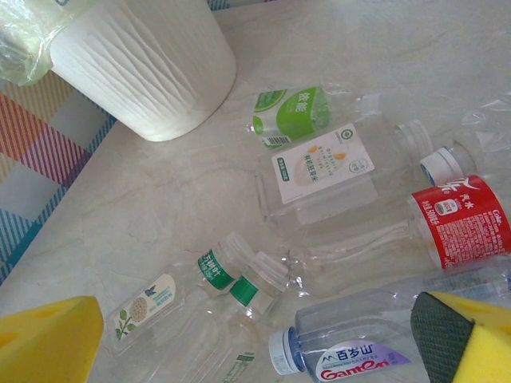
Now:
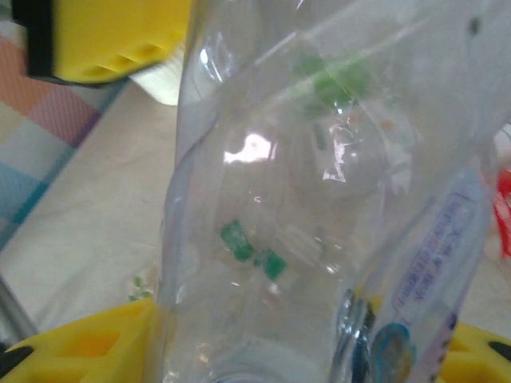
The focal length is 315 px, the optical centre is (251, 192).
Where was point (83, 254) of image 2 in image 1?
[73, 291]
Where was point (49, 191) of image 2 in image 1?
[41, 231]
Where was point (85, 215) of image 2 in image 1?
[75, 253]
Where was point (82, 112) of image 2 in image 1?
[73, 153]
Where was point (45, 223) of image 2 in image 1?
[38, 263]
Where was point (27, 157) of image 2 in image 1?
[20, 199]
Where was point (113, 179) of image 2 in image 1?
[102, 217]
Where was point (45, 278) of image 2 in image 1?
hidden
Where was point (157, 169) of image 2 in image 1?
[142, 205]
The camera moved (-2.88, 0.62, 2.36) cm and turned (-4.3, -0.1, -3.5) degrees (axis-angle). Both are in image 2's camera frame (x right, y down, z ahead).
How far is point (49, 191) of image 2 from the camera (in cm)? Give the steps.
Same point in image 1: (41, 231)
Lens distortion: small
With the camera's turn undone = (41, 231) rotated by (4.3, 0.1, 3.5) degrees = (42, 194)
Parallax in x = 42 − 49 = -7 px, too small to triangulate
Depth by eye ≈ 54.1 cm
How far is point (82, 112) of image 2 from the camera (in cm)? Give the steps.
Same point in image 1: (73, 153)
Lens distortion: small
With the camera's turn undone = (73, 153) rotated by (4.3, 0.1, 3.5) degrees = (75, 118)
Parallax in x = 75 − 82 = -7 px, too small to triangulate
Depth by eye ≈ 61.3 cm
